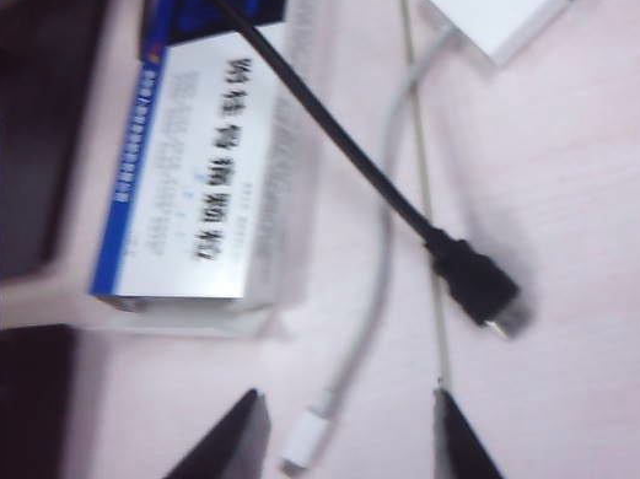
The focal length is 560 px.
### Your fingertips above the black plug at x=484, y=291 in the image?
no

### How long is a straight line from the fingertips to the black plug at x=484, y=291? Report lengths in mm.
approx. 109 millimetres

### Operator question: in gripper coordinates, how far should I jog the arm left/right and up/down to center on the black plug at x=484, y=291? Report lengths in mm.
38 millimetres right, 49 millimetres down

